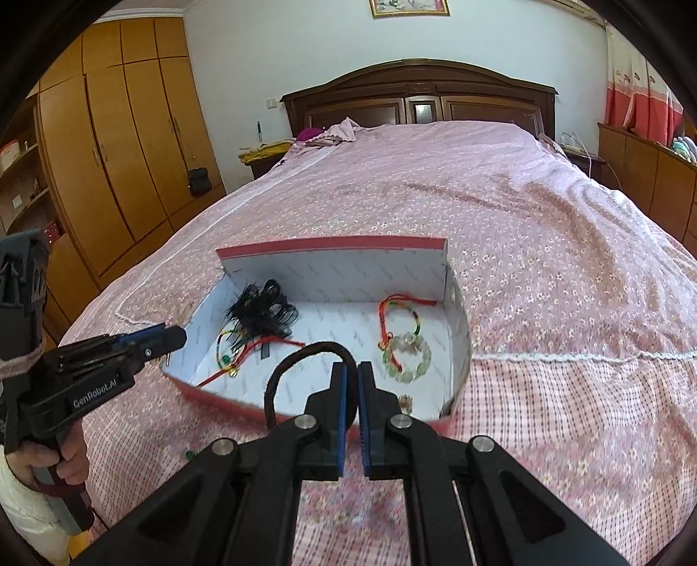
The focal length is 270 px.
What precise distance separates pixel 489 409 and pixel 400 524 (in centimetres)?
11.1

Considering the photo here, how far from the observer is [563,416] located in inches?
5.85

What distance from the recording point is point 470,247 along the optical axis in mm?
357

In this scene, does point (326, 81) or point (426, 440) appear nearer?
point (426, 440)

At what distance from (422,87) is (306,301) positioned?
188.8cm

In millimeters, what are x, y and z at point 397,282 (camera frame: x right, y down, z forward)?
(51, -21, 279)

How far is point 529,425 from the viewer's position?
0.16 meters

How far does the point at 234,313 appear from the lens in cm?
29.4

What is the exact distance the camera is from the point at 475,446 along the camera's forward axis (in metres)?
0.06

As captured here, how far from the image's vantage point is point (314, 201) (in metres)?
0.63

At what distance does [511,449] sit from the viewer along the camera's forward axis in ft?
0.48

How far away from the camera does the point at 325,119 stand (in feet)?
5.31

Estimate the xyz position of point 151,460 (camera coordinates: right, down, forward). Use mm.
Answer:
(-202, 162, 181)

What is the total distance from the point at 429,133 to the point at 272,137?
53.72 inches

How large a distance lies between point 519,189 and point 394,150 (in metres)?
0.71

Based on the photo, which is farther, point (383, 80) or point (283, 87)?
point (283, 87)

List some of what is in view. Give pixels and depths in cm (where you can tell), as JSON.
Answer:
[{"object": "orange wardrobe", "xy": [113, 144]}, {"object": "dark wooden headboard", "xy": [417, 93], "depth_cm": 139.6}, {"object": "bed", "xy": [522, 227], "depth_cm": 37.6}, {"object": "dark hair tie", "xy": [275, 378]}]

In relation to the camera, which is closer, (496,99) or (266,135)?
(496,99)
